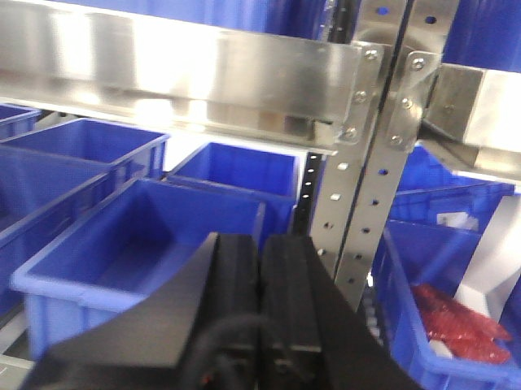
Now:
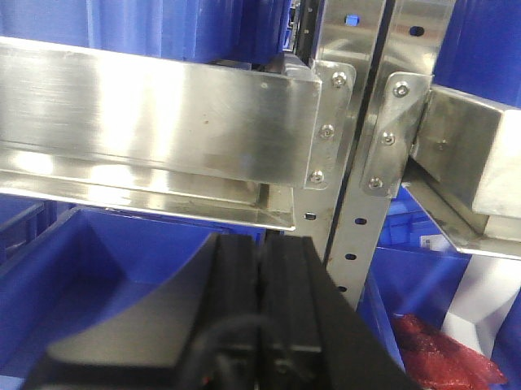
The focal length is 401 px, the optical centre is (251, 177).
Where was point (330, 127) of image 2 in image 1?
[362, 93]
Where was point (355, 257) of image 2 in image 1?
[378, 202]
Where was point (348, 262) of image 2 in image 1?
[372, 206]
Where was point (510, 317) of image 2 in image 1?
[516, 289]
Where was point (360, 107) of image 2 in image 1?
[385, 82]
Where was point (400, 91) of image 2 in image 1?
[417, 66]
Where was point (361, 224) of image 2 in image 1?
[384, 174]
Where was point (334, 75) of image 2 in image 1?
[367, 53]
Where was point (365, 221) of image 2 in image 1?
[386, 172]
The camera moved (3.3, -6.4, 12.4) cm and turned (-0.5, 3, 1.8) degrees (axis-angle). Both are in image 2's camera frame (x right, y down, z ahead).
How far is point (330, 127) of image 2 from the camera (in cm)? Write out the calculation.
Match in image 1: (362, 93)
Lens distortion: small
Corrected for the turn = (362, 93) rotated by (0.5, -3, -1.8) degrees = (337, 87)
Disparity in y = 87 − 127 = -40 px
Pixels from centre = 87 − 177 = -90 px
Depth = (focal length × move down − pixels from centre × move ahead) / disparity = (401 × (-6.4) − (-90) × 12.4) / (-40) = (-2566.4 − (-1116)) / (-40) = -1450.4 / (-40) = 36.3 cm
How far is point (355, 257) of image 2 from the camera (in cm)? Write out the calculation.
Match in image 1: (378, 202)
Lens distortion: small
Corrected for the turn = (378, 202) rotated by (0.5, -3, -1.8) degrees = (356, 195)
Disparity in y = 195 − 257 = -62 px
Pixels from centre = 195 − 177 = 18 px
Depth = (focal length × move down − pixels from centre × move ahead) / disparity = (401 × (-6.4) − 18 × 12.4) / (-62) = (-2566.4 − 223.2) / (-62) = -2789.6 / (-62) = 45.0 cm
